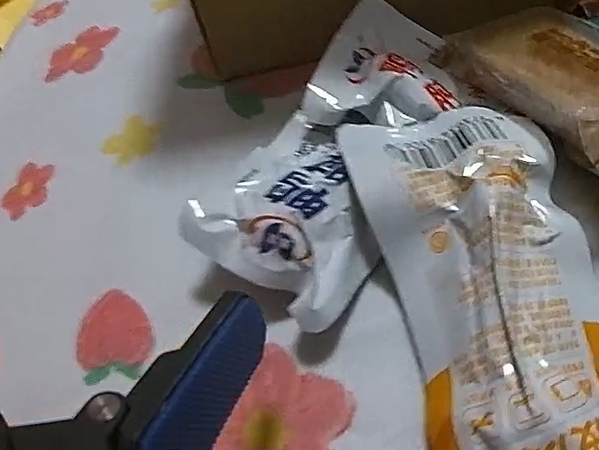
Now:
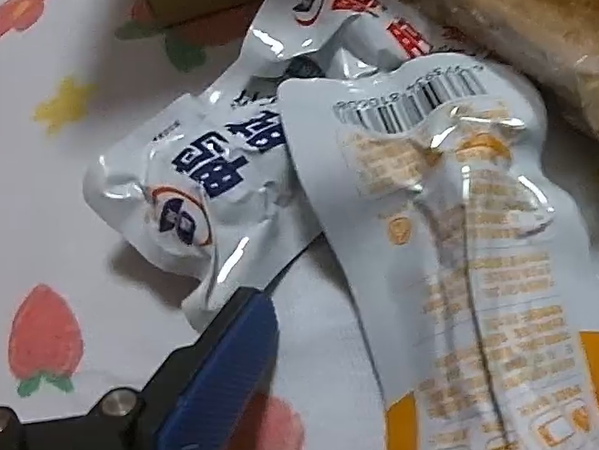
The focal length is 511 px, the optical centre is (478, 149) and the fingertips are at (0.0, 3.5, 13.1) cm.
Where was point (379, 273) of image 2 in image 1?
[421, 275]
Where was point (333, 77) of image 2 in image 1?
[382, 125]
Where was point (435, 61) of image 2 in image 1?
[464, 112]
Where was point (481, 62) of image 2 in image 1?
[502, 114]
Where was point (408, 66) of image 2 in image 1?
[442, 116]
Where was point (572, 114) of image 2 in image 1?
[575, 154]
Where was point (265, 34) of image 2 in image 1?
[322, 90]
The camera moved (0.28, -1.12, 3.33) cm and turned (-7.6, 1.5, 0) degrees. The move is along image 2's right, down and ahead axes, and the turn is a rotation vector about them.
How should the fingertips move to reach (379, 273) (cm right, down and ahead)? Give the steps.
Match in image 1: (421, 275)
Lens distortion: small
Without the rotation = (421, 275) rotated by (7.6, -1.5, 0) degrees = (409, 205)
Parallax in y = 205 - 273 = -68 px
Pixels from centre = 205 - 149 = 56 px
Depth = (focal length × move down - pixels from centre × move ahead) / parallax = (511 × (-1.12) - 56 × 3.33) / (-68) = (-572.32 - 186.48) / (-68) = -758.8 / (-68) = 11.2 cm
Right of the camera = (x - centre x) × depth / focal length = (379 - 478) × 11.2 / 511 = -2.2 cm
Down from the camera = (y - centre y) × depth / focal length = (273 - 149) × 11.2 / 511 = 2.7 cm
Offset = (right, down, depth) - fingertips = (-2.2, 2.7, 11.2) - (0.0, 3.5, 13.1) = (-2.2, -0.8, -1.9) cm
Would closing now pinch that exact spot? maybe
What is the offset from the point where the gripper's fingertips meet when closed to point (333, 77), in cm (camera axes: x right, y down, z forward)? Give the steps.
Match in image 1: (382, 125)
Lens distortion: too large to triangulate
Estimated depth ≈ 14.4 cm
Right of the camera = (x - centre x) × depth / focal length = (333 - 478) × 14.4 / 511 = -4.1 cm
Down from the camera = (y - centre y) × depth / focal length = (77 - 149) × 14.4 / 511 = -2.0 cm
Offset = (right, down, depth) - fingertips = (-4.1, -2.0, 14.4) - (0.0, 3.5, 13.1) = (-4.1, -5.5, 1.3) cm
Would closing now pinch that exact spot? no
